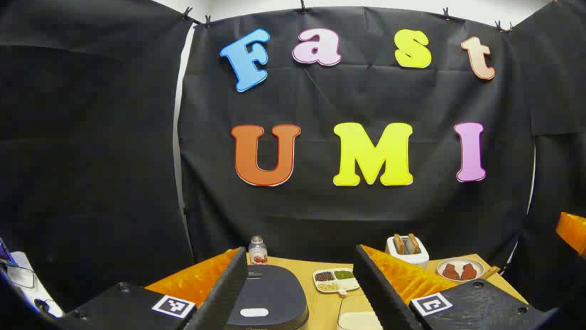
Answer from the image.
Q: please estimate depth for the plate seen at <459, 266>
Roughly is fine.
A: 21 in
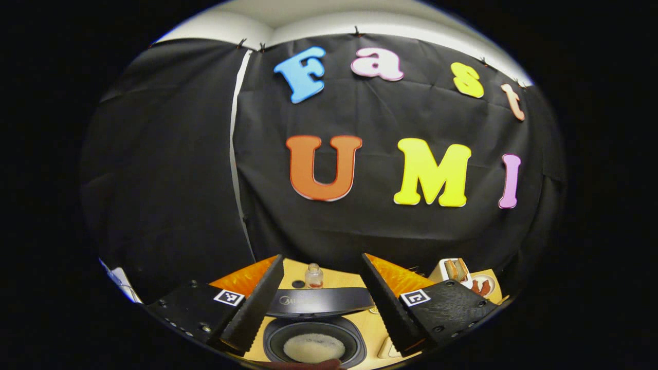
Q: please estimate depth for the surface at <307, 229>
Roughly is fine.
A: 27 in
